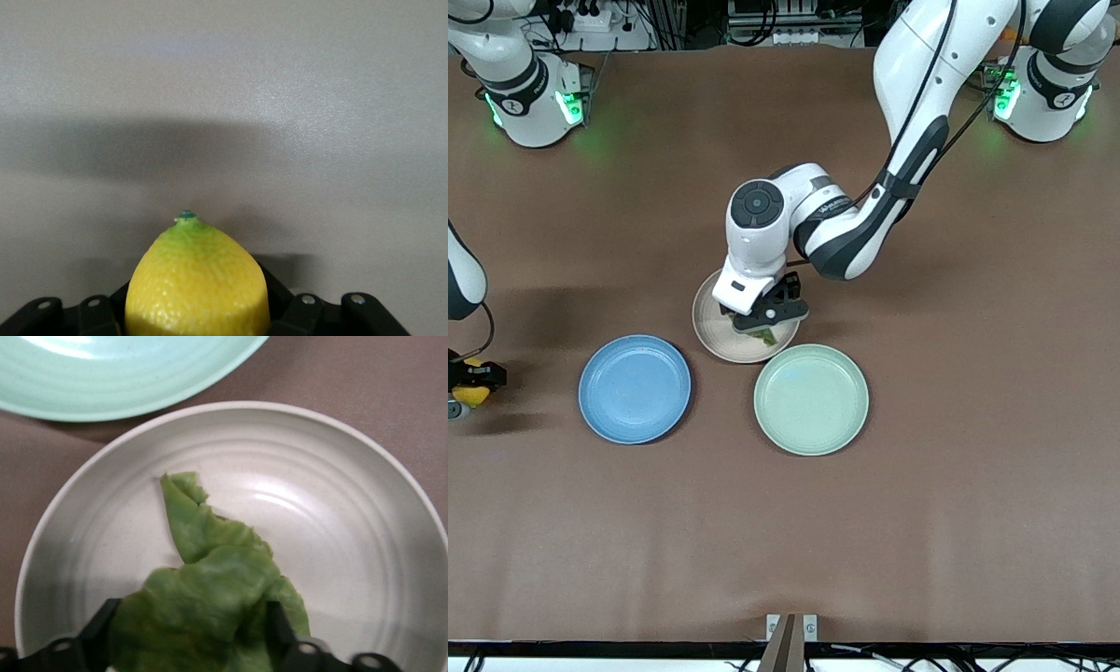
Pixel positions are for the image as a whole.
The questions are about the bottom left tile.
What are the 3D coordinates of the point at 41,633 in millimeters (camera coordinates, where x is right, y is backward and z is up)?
(-83, -140, -59)

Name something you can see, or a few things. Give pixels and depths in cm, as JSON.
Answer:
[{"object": "lettuce", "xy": [211, 622], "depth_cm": 13.4}]

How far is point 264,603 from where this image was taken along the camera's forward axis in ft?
0.465

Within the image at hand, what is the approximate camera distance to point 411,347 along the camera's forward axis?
152 mm

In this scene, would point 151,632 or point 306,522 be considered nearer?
point 151,632

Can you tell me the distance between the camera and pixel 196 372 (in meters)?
0.130

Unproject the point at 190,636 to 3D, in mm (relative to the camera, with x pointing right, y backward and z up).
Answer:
(-15, -135, -57)

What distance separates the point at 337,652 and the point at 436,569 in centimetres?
6.4

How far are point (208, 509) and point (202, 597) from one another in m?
0.039

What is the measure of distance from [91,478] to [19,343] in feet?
0.219

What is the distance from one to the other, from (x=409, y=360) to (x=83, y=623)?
20.1cm

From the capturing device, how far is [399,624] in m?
0.163

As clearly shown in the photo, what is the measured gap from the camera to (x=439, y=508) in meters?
0.165

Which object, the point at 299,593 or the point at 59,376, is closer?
the point at 59,376

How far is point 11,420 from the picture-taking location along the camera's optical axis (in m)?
0.142

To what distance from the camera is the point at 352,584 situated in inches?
6.42

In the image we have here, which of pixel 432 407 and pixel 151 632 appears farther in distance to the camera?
pixel 432 407

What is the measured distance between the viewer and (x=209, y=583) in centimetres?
13.7
